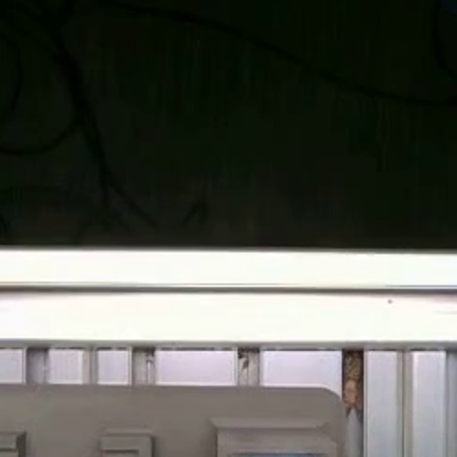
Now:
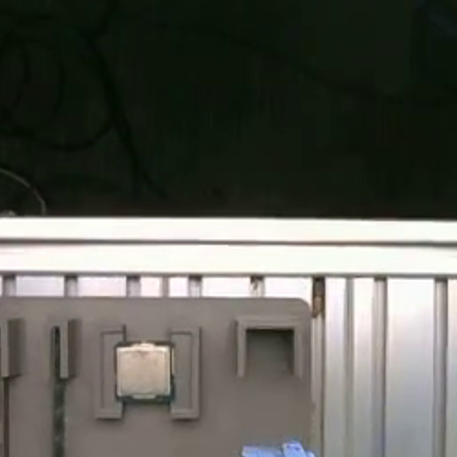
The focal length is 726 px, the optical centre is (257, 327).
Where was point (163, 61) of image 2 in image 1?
[137, 52]
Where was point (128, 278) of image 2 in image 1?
[30, 352]
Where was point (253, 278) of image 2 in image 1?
[242, 352]
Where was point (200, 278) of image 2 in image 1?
[151, 352]
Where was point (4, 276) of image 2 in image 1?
out of view
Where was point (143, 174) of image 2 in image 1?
[113, 184]
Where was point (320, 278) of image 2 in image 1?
[357, 351]
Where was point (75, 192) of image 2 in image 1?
[33, 205]
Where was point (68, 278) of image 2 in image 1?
out of view
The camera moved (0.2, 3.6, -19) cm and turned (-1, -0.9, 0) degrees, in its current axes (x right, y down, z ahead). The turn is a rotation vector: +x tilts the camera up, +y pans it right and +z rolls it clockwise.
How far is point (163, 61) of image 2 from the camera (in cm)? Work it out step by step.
In image 1: (137, 52)
Lens distortion: small
Corrected for the turn = (137, 52) rotated by (1, 0.9, 0) degrees = (148, 38)
Parallax in y = 38 - 61 = -23 px
Pixels from centre = 38 - 327 = -289 px
Depth = (focal length × move down - pixels from centre × move ahead) / parallax = (726 × 3.6 - (-289) × (-19)) / (-23) = (2613.6 - 5491) / (-23) = -2877.4 / (-23) = 125.1 cm
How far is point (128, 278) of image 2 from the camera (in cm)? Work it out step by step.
In image 1: (30, 352)
Lens distortion: small
Corrected for the turn = (30, 352) rotated by (1, 0.9, 0) degrees = (43, 339)
Parallax in x = 43 - 128 = -85 px
Pixels from centre = 43 - 257 = -214 px
Depth = (focal length × move right - pixels from centre × move ahead) / parallax = (726 × 0.2 - (-214) × (-19)) / (-85) = (145.2 - 4066) / (-85) = -3920.8 / (-85) = 46.1 cm
